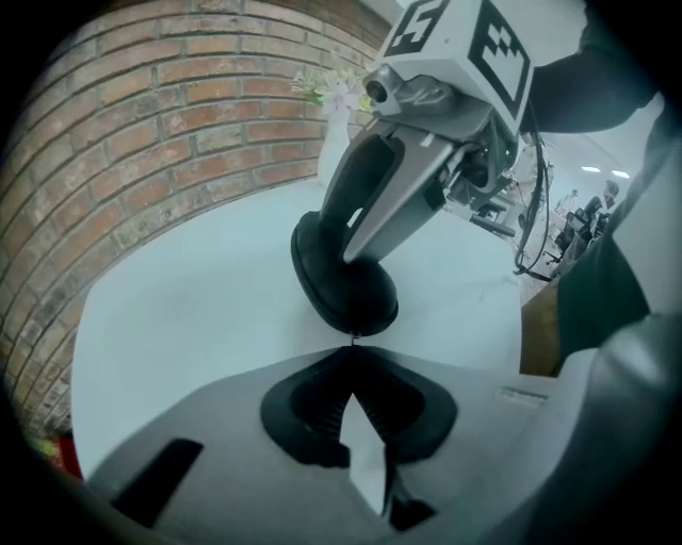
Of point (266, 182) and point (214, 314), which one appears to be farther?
point (266, 182)

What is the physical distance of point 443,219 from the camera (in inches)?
12.79

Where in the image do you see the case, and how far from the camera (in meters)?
[342,286], 0.110 meters

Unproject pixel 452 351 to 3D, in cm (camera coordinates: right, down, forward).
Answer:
(10.3, 8.0, 12.9)

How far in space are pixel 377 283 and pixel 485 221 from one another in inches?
38.16

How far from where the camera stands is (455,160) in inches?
2.52

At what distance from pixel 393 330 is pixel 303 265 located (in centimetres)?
10.3

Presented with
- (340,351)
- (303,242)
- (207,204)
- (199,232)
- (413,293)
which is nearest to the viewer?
(340,351)

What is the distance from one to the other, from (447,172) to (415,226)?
3.5 centimetres

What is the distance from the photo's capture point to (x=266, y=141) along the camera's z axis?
0.328m

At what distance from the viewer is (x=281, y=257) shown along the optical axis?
0.213 meters

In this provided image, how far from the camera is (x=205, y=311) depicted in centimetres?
14.3

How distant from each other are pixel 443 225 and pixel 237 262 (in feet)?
1.267

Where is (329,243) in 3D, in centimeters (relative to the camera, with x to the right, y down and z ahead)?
(-1.3, -2.2, 13.1)

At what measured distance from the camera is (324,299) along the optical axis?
108mm

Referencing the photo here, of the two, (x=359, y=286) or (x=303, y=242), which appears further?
(x=303, y=242)

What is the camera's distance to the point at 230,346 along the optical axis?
122 millimetres

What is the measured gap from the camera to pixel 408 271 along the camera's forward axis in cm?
20.3
